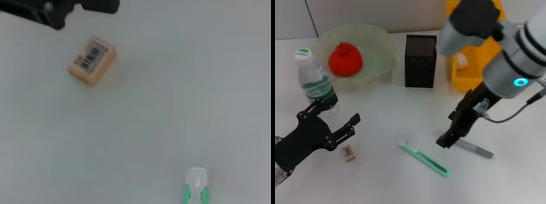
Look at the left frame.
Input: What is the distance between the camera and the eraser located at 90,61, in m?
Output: About 0.342 metres.
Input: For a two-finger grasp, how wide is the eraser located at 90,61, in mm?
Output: About 23 millimetres.
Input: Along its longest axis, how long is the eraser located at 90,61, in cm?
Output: About 3.4 centimetres.
